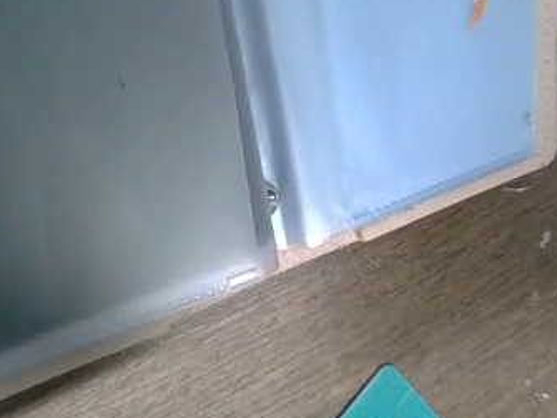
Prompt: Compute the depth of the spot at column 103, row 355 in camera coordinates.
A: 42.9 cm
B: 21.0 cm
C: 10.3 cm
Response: C

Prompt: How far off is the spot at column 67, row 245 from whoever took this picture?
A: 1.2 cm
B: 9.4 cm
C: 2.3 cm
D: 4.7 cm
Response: B

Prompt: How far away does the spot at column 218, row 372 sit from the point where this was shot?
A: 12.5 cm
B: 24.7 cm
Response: A

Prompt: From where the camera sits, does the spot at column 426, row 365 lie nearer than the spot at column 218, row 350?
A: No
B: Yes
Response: A

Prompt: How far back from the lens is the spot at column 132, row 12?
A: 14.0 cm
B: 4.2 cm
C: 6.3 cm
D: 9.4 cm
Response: D

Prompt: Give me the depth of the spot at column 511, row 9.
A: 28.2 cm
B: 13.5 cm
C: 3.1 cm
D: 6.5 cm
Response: B

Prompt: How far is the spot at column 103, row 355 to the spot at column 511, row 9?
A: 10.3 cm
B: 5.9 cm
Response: A

